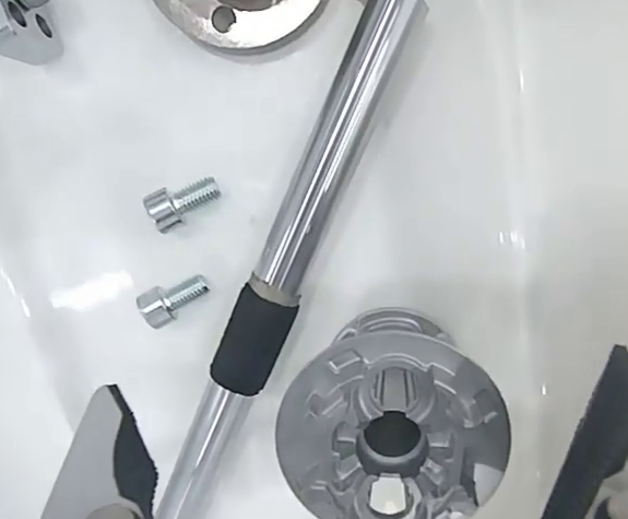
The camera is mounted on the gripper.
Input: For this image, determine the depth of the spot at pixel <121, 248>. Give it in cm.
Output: 18.4 centimetres
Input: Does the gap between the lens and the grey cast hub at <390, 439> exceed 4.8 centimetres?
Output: yes
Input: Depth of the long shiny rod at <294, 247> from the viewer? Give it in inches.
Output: 6.6 inches
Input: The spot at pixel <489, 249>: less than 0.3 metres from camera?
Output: yes
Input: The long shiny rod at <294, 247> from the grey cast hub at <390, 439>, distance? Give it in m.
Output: 0.075 metres
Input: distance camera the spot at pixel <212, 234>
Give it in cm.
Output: 17.8 centimetres
